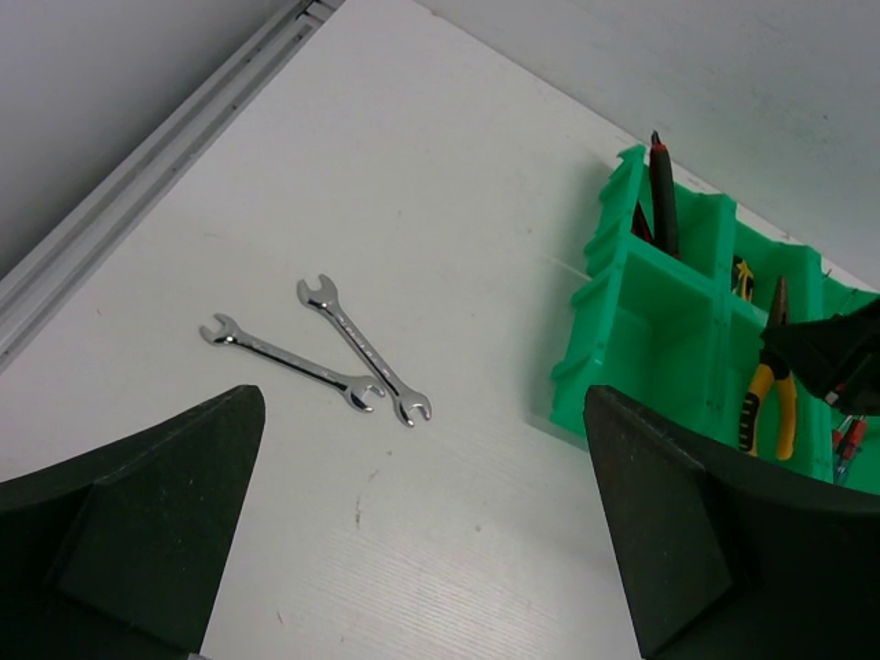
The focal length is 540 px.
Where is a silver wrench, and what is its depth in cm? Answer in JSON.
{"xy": [322, 299], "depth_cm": 45.1}
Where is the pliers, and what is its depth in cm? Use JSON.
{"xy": [772, 370], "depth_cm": 45.9}
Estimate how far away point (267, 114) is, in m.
0.512
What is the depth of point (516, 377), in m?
0.489
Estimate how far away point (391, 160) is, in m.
0.542
